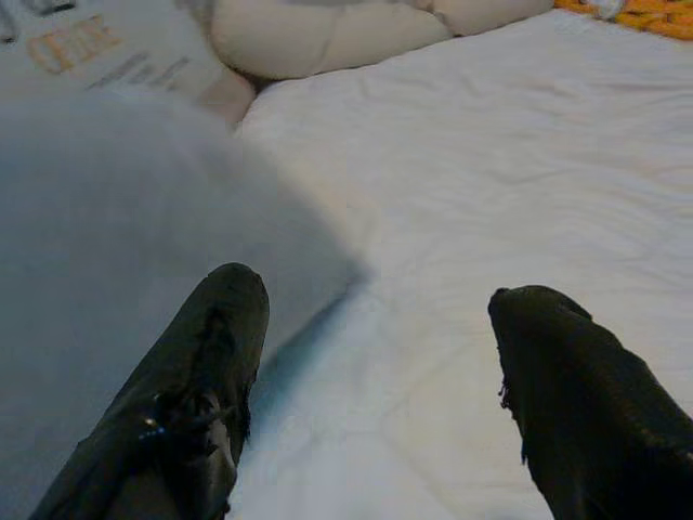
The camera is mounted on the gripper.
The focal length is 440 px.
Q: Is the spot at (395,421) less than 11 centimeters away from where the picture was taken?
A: nope
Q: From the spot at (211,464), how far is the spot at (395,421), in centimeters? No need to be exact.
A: 21 centimeters
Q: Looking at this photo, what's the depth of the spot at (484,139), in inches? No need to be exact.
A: 21 inches
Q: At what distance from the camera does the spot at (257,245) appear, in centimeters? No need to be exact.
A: 28 centimeters
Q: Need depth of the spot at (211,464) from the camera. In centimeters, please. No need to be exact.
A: 6 centimeters
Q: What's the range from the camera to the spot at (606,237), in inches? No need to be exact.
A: 14 inches
